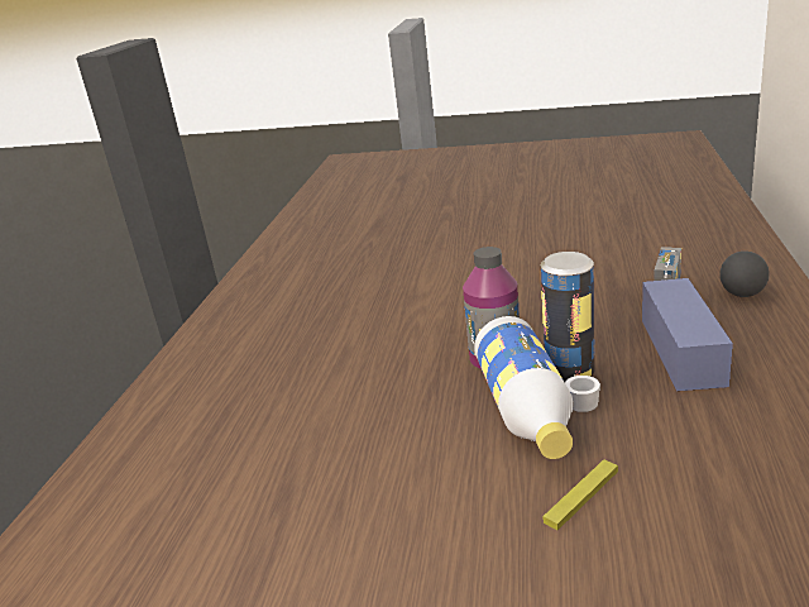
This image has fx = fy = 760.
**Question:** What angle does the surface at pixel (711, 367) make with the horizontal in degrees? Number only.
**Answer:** 90

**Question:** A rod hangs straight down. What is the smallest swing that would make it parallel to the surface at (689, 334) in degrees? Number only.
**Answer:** 90

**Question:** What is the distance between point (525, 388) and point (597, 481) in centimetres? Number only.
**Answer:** 10.3

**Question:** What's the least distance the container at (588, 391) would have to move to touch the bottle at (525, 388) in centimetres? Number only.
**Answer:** 0.8

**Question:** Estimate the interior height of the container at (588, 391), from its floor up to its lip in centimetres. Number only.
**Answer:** 1.7

